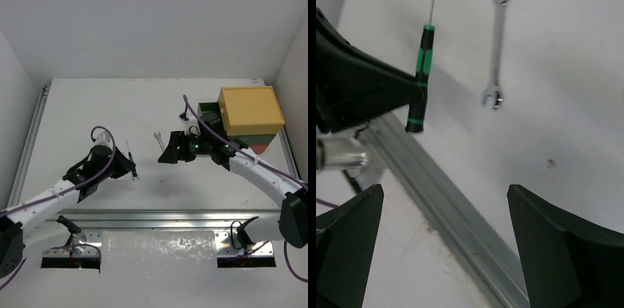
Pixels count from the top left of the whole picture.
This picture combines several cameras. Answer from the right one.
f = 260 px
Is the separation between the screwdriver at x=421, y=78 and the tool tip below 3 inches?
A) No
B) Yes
A

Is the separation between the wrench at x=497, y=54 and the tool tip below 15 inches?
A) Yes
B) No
A

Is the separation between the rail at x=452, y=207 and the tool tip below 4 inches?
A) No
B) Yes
A

